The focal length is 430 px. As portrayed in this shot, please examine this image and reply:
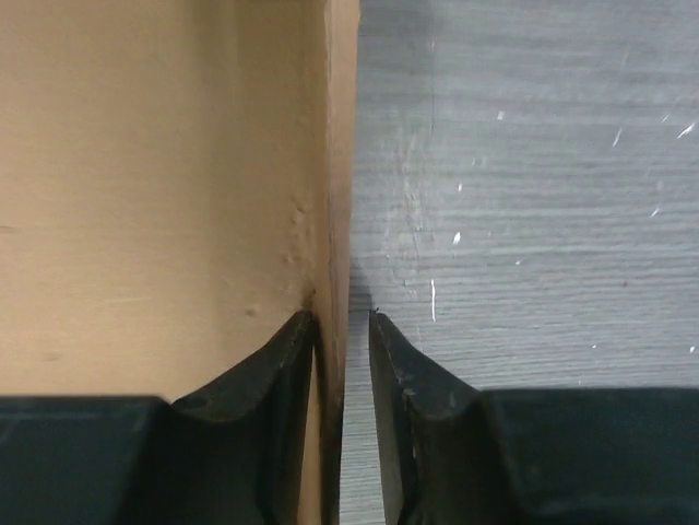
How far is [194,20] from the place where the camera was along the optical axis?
0.385 ft

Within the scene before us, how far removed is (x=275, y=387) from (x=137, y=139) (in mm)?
89

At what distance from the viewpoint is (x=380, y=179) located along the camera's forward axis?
141mm

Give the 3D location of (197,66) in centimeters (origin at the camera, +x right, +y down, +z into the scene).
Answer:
(-4.2, -5.7, 12.1)

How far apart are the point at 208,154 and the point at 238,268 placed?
38 millimetres

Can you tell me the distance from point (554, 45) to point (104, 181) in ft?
0.48

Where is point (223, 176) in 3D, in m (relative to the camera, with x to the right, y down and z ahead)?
(-0.037, -0.028, 0.133)

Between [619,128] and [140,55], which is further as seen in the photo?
[619,128]

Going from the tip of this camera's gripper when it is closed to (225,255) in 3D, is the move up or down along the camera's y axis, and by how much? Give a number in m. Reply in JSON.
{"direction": "up", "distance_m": 0.022}

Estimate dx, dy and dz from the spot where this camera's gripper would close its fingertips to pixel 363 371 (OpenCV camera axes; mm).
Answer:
(10, 23, 19)

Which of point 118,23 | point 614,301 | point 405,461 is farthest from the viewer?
point 614,301

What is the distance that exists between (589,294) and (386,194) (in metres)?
0.09

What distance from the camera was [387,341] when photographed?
112 millimetres

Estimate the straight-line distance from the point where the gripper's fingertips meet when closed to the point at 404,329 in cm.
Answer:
3.0

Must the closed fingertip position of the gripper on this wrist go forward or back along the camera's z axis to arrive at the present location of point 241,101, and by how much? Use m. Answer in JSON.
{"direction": "back", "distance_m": 0.024}

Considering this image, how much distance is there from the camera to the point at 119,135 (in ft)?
0.41

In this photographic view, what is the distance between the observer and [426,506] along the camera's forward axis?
0.205 feet

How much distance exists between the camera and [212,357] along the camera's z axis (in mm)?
155

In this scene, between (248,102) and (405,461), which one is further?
(248,102)

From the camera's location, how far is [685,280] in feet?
0.56

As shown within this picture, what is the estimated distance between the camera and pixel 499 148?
0.14 meters

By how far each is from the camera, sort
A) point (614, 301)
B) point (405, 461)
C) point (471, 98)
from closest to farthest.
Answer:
point (405, 461), point (471, 98), point (614, 301)

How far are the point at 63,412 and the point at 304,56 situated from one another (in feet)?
0.38

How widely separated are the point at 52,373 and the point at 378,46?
15.4 cm

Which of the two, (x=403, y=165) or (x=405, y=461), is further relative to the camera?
(x=403, y=165)

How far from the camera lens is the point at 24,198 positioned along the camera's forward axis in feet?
0.42

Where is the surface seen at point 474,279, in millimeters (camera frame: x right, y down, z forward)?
(49, 4, 159)
